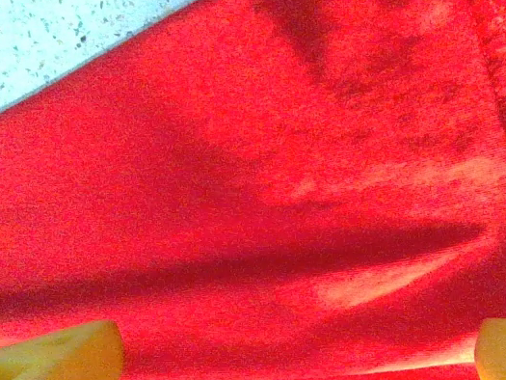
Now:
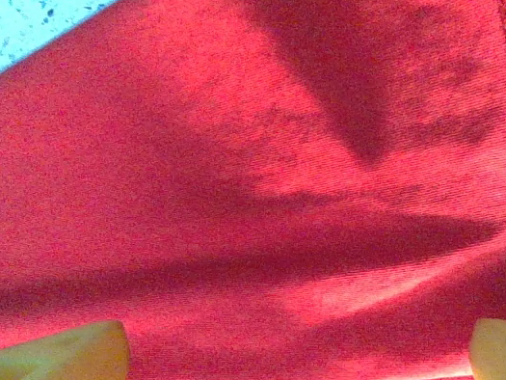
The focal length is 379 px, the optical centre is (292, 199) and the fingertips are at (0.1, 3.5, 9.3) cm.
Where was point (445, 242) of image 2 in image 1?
[437, 241]
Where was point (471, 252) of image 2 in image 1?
[460, 250]
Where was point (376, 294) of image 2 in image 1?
[375, 289]
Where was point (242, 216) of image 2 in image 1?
[251, 220]
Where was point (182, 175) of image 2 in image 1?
[196, 183]
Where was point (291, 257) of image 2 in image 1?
[296, 257]
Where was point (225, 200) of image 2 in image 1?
[235, 205]
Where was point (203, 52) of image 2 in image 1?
[220, 73]
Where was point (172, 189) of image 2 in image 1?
[185, 196]
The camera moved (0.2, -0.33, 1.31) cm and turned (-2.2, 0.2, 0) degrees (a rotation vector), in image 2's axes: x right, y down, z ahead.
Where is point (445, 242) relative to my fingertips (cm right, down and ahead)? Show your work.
In image 1: (437, 241)
Lens distortion: small
With the camera's turn undone = (437, 241) rotated by (2.2, -0.2, 0) degrees = (435, 226)
Parallax in y = 226 - 242 = -16 px
Pixels from centre = 226 - 199 = 27 px
Depth = (focal length · move down - pixels from centre · move ahead) / parallax = (379 · (-0.33) - 27 · 1.31) / (-16) = (-125.07 - 35.37) / (-16) = -160.44 / (-16) = 10.0 cm
Right of the camera = (x - centre x) · depth / focal length = (445 - 292) · 10.0 / 379 = 4.0 cm
Down from the camera = (y - centre y) · depth / focal length = (242 - 199) · 10.0 / 379 = 1.1 cm
Offset = (right, down, depth) - fingertips = (4.0, 1.1, 10.0) - (0.1, 3.5, 9.3) = (3.9, -2.4, 0.7) cm
Between the fingers? no
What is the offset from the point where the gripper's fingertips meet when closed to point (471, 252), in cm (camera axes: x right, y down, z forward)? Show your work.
In image 1: (460, 250)
Lens distortion: small
With the camera's turn undone = (460, 250) rotated by (2.2, -0.2, 0) degrees = (458, 235)
Parallax in y = 235 - 252 = -17 px
Pixels from centre = 235 - 199 = 36 px
Depth = (focal length · move down - pixels from centre · move ahead) / parallax = (379 · (-0.33) - 36 · 1.31) / (-17) = (-125.07 - 47.16) / (-17) = -172.23 / (-17) = 10.1 cm
Right of the camera = (x - centre x) · depth / focal length = (471 - 292) · 10.1 / 379 = 4.8 cm
Down from the camera = (y - centre y) · depth / focal length = (252 - 199) · 10.1 / 379 = 1.4 cm
Offset = (right, down, depth) - fingertips = (4.8, 1.4, 10.1) - (0.1, 3.5, 9.3) = (4.7, -2.1, 0.8) cm
Between the fingers? no
